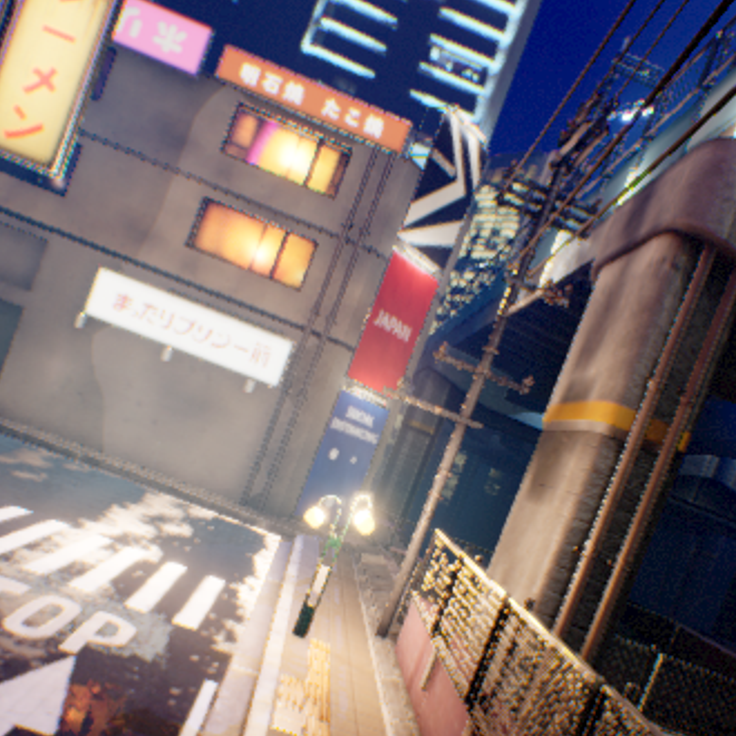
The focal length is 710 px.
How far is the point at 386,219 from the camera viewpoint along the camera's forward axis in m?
22.9

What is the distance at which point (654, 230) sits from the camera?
11853mm

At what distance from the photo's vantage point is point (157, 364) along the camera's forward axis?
22125 millimetres

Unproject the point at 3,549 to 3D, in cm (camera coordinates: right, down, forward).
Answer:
(-535, 272, 1023)

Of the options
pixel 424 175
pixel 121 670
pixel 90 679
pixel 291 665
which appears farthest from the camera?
pixel 424 175

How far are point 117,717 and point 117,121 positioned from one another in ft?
65.4

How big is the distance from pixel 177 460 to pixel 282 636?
497 inches

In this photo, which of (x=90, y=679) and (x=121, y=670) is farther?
(x=121, y=670)

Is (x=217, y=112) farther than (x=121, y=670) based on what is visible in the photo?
Yes

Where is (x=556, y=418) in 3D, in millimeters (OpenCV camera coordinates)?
(3453, 997, 13037)

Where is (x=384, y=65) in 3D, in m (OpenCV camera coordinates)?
(1.17, -20.14, 52.49)

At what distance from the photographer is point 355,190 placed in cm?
2295

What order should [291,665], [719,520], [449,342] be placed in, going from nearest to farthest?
[291,665], [449,342], [719,520]

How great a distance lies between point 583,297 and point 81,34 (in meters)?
14.5

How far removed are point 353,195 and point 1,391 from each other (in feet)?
40.2

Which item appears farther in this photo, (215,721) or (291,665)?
(291,665)

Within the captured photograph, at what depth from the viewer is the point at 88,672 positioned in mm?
7286

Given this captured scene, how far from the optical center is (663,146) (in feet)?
52.7

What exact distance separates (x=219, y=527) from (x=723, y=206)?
43.0ft

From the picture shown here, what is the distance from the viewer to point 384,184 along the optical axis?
2266 cm

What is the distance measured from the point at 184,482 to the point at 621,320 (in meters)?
14.5

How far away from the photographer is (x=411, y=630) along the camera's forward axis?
35.9ft

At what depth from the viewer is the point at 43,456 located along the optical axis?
18700 mm
